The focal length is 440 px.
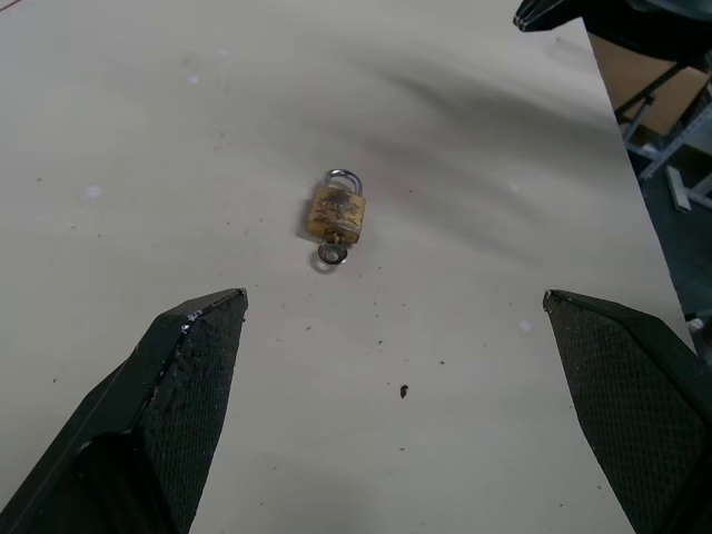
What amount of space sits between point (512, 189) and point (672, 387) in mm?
188

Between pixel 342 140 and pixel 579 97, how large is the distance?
226 millimetres

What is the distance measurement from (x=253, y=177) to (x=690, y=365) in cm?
16.9

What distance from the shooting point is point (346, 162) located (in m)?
0.215

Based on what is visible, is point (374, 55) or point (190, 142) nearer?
point (190, 142)

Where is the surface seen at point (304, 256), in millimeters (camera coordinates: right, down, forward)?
(-20, -5, 176)

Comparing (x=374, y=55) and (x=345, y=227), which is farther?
(x=374, y=55)

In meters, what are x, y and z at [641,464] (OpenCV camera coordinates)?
(0.045, 0.031, 0.069)

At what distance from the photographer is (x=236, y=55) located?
246mm

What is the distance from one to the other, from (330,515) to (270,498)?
0.018m

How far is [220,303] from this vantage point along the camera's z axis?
0.289ft

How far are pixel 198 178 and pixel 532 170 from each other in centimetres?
18.3

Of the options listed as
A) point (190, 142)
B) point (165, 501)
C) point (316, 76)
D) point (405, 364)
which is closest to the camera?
point (165, 501)

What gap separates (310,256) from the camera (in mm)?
176

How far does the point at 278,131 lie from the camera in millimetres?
216

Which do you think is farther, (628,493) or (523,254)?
(523,254)

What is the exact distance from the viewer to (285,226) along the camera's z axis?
18.2 cm

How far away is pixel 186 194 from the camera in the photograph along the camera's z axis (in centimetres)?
17.9

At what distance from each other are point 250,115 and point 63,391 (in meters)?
0.150

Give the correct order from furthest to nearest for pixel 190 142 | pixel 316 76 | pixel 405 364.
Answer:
pixel 316 76
pixel 190 142
pixel 405 364

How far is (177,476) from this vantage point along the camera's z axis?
6.6cm

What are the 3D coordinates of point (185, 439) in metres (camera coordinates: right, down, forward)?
(-0.027, 0.027, 0.069)

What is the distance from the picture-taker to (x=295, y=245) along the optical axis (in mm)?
178
